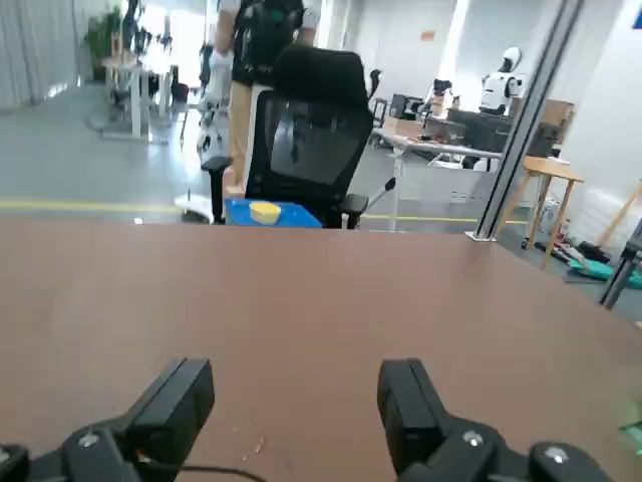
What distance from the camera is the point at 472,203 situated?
10.070 feet

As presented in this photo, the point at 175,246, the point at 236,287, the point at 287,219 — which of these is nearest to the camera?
the point at 236,287

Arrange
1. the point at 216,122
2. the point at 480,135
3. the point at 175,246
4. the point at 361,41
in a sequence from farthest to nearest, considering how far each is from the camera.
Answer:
1. the point at 361,41
2. the point at 216,122
3. the point at 480,135
4. the point at 175,246

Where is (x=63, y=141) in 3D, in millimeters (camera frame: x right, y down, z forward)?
(-2486, -994, 3670)

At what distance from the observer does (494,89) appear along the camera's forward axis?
3.702 meters

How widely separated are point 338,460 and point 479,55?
5.218 meters

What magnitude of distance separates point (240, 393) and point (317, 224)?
104.0cm

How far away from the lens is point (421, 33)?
478.4 centimetres

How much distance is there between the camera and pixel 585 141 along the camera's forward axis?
12.082 feet

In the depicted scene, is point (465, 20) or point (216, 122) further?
point (465, 20)

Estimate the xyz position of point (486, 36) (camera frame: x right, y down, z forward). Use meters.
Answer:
(1.896, -2.442, 4.505)

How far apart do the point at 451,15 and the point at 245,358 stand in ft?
17.401

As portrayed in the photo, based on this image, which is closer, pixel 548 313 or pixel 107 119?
pixel 548 313

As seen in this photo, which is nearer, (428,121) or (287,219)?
(287,219)

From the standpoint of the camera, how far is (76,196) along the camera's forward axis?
8.592 feet

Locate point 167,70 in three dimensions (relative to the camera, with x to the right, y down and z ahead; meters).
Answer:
(-1.823, -2.024, 4.471)

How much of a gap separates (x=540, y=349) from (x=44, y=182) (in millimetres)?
3212

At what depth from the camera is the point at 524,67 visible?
4063 millimetres

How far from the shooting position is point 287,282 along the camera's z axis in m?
0.653

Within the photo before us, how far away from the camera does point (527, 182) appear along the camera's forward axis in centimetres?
321.4

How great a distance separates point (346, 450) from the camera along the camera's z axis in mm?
387

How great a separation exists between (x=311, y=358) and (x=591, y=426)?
13.95 inches

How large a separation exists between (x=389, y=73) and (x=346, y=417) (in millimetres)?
5266
